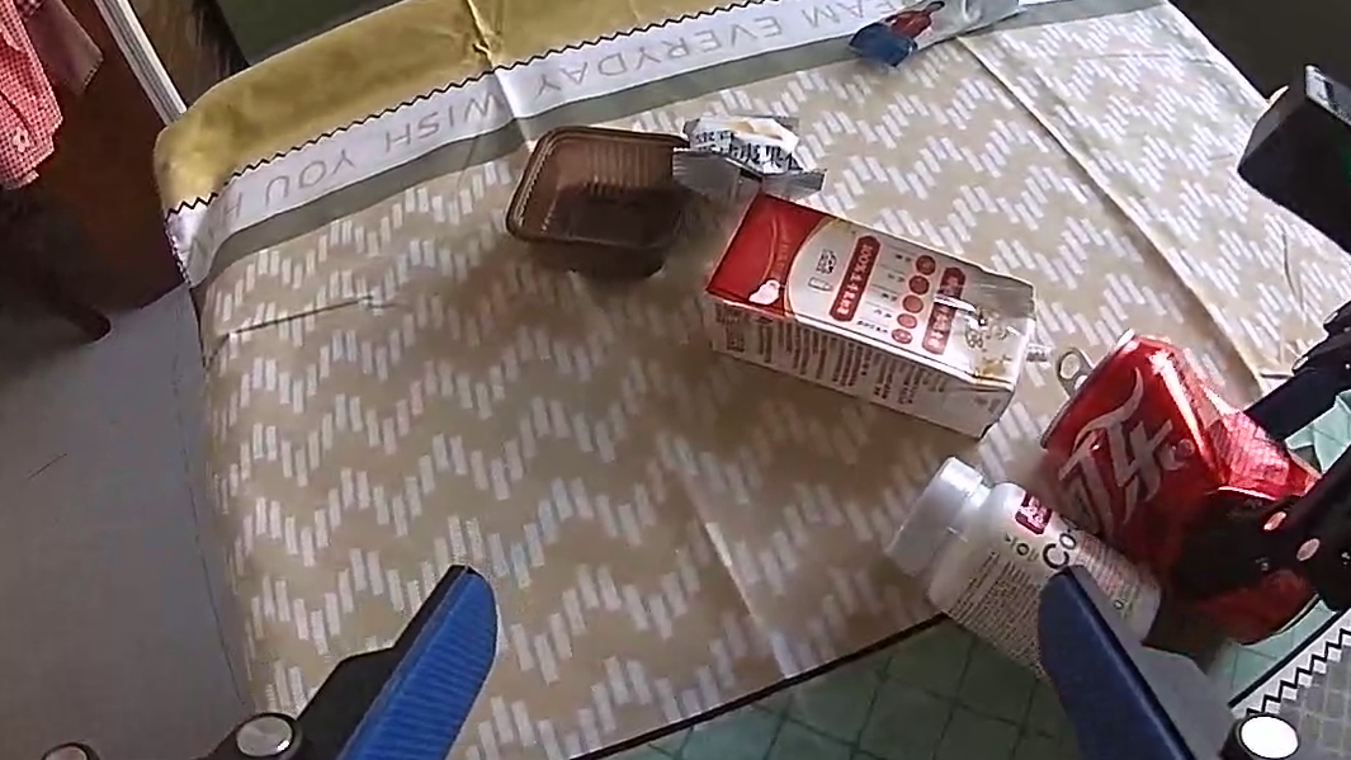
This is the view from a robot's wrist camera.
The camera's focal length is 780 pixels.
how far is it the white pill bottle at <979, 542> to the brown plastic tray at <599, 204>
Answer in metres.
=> 0.219 metres
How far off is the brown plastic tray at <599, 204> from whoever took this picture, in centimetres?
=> 33.7 centimetres
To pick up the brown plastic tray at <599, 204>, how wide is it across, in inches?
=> 2.8 inches
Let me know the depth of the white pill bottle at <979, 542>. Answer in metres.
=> 0.220 metres
